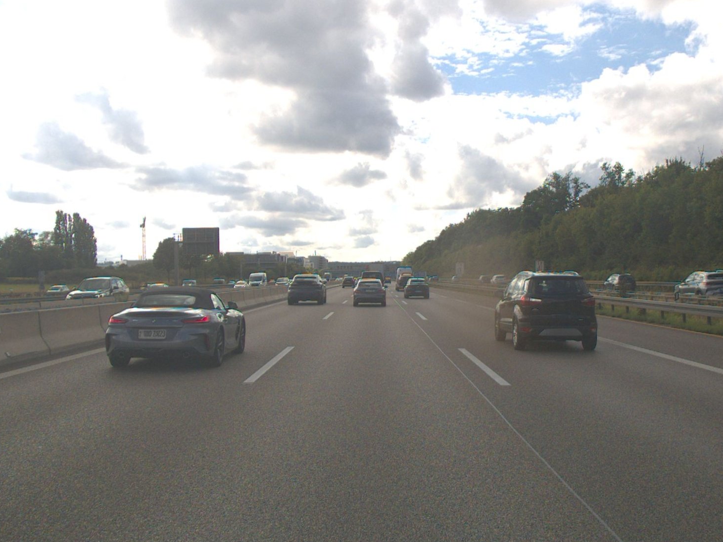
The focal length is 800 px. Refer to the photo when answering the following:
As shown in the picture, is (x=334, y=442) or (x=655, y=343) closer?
(x=334, y=442)

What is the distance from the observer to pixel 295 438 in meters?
7.62

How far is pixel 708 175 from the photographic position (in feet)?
226

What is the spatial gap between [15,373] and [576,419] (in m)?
9.03

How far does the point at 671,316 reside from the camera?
27.4 metres

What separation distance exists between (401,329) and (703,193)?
53186 mm

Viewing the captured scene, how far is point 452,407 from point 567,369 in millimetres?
4571

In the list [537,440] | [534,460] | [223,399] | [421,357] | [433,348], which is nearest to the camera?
[534,460]

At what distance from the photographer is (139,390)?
10991 mm

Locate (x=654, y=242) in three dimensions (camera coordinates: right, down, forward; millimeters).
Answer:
(28353, -2694, 76361)

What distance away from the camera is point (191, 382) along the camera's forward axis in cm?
1172

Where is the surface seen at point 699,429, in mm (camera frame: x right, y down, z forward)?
(3424, 1523, 7955)

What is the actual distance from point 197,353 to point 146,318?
1013mm

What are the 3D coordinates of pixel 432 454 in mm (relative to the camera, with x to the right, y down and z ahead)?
(614, 1518, 6910)

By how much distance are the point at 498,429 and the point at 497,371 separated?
492cm

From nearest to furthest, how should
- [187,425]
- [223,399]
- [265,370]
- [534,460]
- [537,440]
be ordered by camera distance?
[534,460] < [537,440] < [187,425] < [223,399] < [265,370]

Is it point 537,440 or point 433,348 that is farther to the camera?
point 433,348

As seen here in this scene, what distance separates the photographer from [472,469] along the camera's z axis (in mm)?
6357

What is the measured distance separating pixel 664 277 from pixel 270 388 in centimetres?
5919

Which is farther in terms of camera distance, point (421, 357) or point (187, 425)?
point (421, 357)

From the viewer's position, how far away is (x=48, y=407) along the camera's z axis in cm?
965

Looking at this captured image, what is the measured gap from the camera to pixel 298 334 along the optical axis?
2161cm

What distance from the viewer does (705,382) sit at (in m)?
11.5
